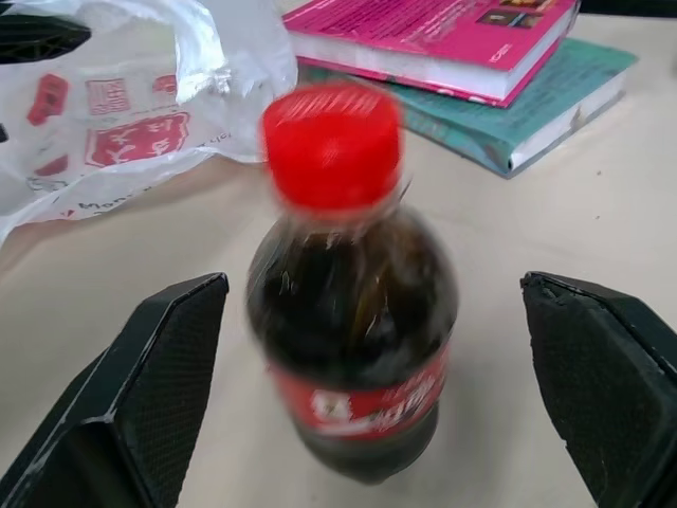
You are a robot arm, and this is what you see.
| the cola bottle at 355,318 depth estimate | 96 millimeters |
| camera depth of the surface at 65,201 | 295 millimeters |
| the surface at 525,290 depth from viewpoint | 96 millimeters |
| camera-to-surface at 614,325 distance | 69 millimeters |
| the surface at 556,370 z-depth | 83 millimeters |
